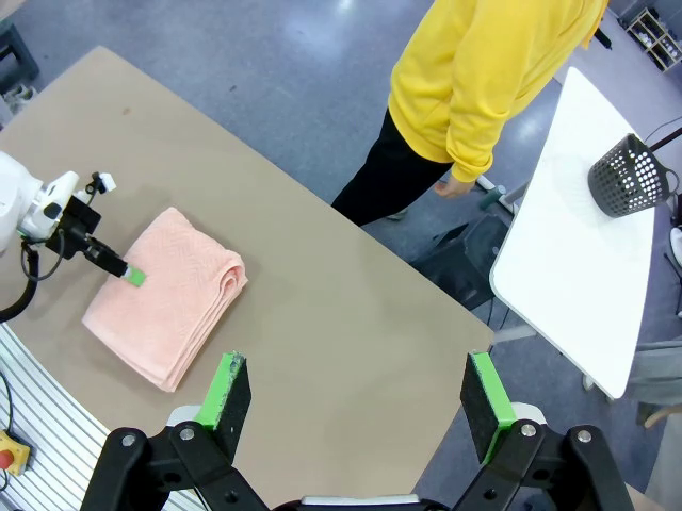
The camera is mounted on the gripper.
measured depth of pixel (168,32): 1.818 meters
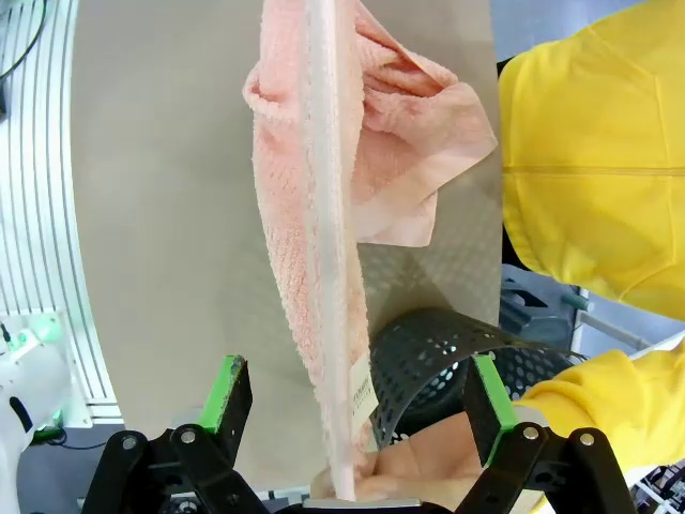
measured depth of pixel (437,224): 0.527 meters
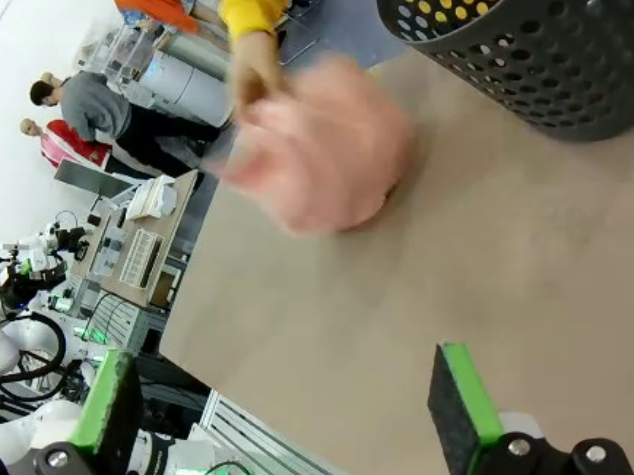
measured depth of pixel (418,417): 0.508 meters
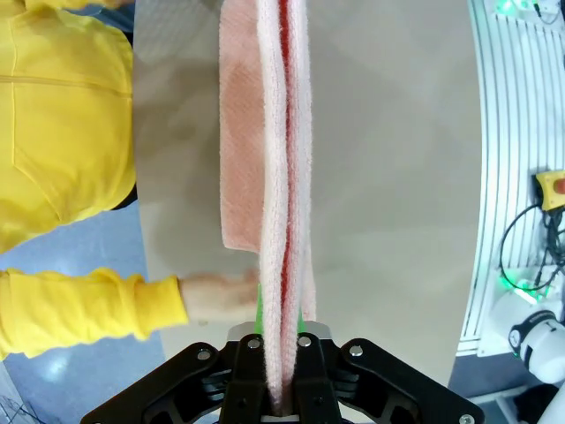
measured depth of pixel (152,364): 1.713 meters
